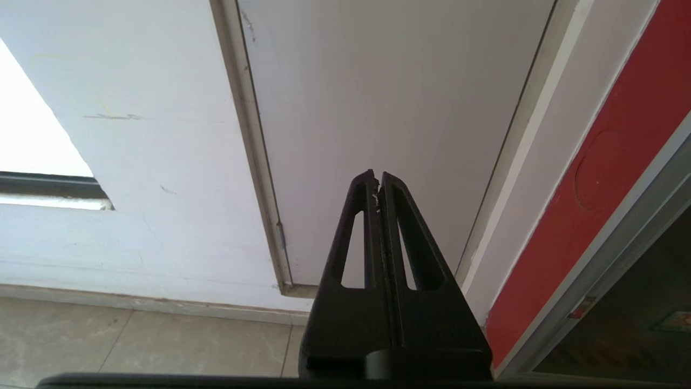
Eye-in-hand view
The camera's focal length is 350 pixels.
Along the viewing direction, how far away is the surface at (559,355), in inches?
36.1 in
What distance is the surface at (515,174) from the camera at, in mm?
778 mm
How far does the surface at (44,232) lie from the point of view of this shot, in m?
1.099 m
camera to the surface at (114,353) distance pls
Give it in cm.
121.7 cm
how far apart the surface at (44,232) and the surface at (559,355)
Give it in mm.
1504 mm
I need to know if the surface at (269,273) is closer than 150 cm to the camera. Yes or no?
yes
